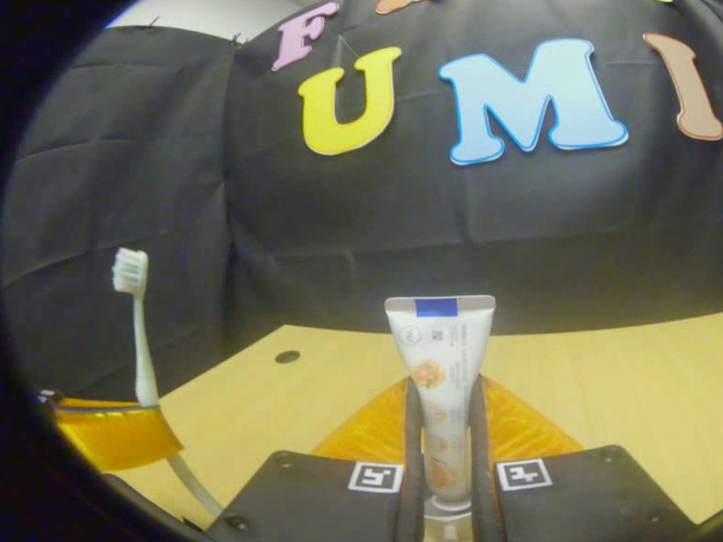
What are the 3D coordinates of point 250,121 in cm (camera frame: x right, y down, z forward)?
(-40.8, -55.9, 86.7)

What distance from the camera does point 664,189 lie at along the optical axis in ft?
1.037

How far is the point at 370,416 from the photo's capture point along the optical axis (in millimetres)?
109

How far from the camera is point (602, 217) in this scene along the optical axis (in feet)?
1.320

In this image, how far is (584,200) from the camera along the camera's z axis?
415mm

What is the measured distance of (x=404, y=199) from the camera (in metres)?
0.619

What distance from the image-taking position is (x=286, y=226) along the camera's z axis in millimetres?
831

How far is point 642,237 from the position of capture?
36.3 cm

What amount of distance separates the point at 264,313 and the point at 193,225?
0.445 m

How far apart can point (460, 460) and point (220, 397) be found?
47.5 centimetres

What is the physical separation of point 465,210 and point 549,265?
20.1 centimetres

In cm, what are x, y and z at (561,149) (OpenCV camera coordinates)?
(33.7, -25.5, 41.7)

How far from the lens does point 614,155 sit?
1.180 ft

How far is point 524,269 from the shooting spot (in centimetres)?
50.7

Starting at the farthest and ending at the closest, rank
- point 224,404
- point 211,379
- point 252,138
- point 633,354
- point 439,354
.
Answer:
point 252,138 → point 211,379 → point 224,404 → point 633,354 → point 439,354

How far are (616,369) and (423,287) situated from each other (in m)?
0.422

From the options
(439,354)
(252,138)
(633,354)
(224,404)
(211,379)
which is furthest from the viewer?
(252,138)

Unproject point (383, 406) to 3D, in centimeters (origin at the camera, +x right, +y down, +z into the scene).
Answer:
(0.7, 6.4, 11.7)

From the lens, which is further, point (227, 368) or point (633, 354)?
point (227, 368)

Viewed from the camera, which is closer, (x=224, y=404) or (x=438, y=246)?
(x=224, y=404)

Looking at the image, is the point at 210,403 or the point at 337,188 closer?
the point at 210,403

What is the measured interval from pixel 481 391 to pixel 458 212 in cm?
49.8

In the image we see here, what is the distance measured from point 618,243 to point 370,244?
0.514 metres
